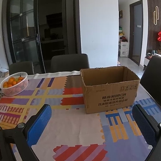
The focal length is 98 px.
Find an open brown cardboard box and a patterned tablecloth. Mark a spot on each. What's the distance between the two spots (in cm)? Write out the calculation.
Open brown cardboard box: pixel (109, 90), depth ≈ 35.8 cm
Patterned tablecloth: pixel (76, 128), depth ≈ 34.3 cm
Difference in the image plane ≈ 19.4 cm
Depth difference = 35.8 - 34.3 = 1.5 cm
Total distance = sqrt(difference in the image plane^2 + depth difference^2) = sqrt(19.4^2 + 1.5^2) = 19.5 cm
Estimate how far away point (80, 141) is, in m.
0.290
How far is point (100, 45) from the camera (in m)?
1.479
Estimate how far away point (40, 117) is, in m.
0.082
